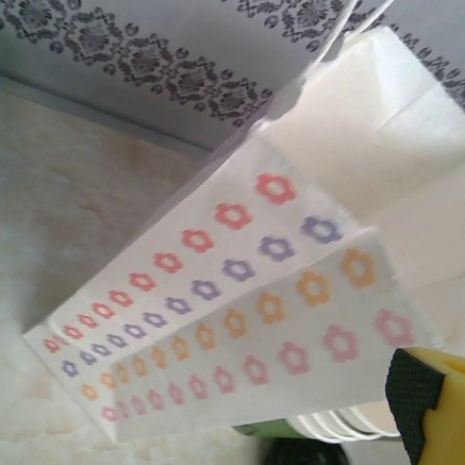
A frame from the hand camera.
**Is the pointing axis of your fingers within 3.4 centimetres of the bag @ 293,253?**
nope

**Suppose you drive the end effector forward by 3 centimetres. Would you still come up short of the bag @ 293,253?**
yep

